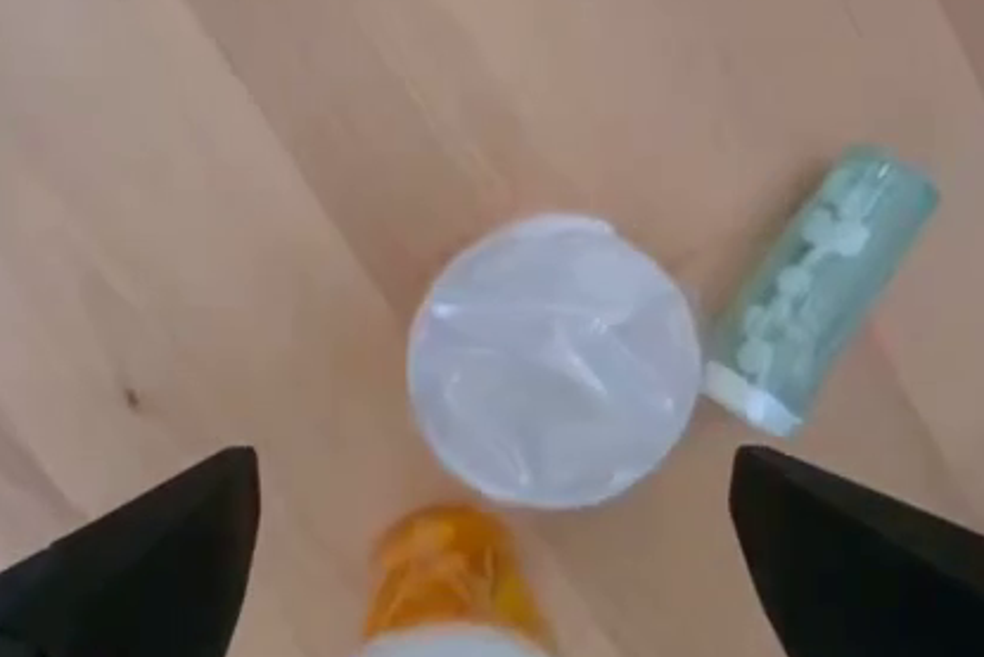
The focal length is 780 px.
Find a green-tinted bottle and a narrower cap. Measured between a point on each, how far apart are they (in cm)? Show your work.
Green-tinted bottle: at (812, 281), depth ≈ 16.8 cm
Narrower cap: at (456, 651), depth ≈ 12.9 cm
Offset across the image ≈ 10.2 cm
Depth offset = 16.8 − 12.9 = 3.9 cm
Total distance = √(offset across the image² + depth offset²) = √(10.2² + 3.9²) = 10.9 cm
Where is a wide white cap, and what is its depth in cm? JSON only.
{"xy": [551, 390], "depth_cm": 11.9}
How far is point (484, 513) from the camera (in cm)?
19.3
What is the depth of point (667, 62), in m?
0.175
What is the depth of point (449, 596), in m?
0.144
